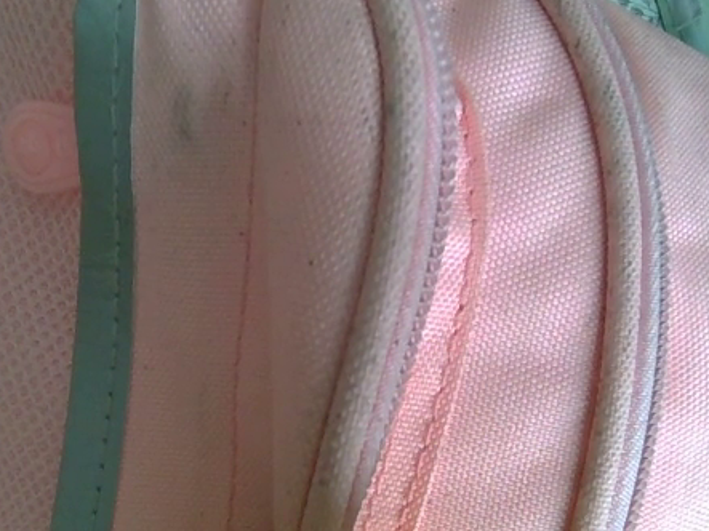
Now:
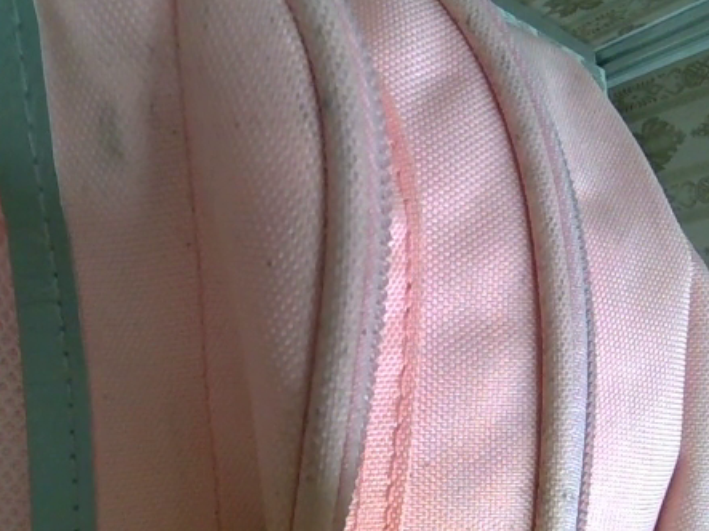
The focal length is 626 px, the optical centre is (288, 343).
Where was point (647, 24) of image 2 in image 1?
out of view
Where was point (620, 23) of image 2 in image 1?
out of view
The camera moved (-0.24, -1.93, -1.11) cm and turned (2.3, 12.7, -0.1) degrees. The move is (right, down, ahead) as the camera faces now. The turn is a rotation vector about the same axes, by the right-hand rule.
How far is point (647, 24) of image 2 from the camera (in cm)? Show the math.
In image 1: out of view, so can't triangulate
Depth: about 73.4 cm
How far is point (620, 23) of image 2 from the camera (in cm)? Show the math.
In image 1: out of view, so can't triangulate
Depth: about 72.8 cm
